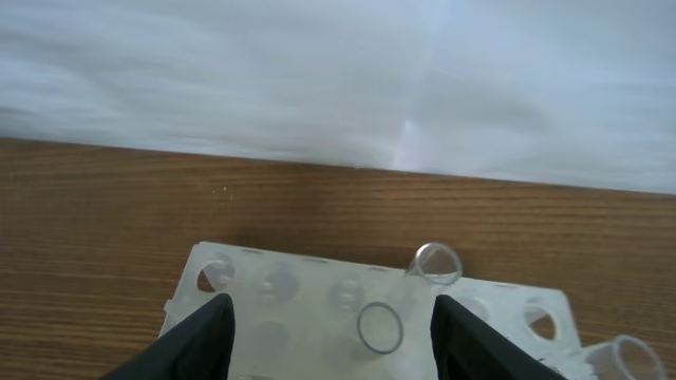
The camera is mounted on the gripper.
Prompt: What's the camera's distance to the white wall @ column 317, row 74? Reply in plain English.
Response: Around 24.8 cm.

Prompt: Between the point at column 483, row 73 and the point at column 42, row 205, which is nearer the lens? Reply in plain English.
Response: The point at column 483, row 73 is nearer the lens.

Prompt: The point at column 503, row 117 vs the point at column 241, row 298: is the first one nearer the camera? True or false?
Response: false

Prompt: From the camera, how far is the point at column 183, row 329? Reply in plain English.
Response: Roughly 7.4 cm from the viewpoint.

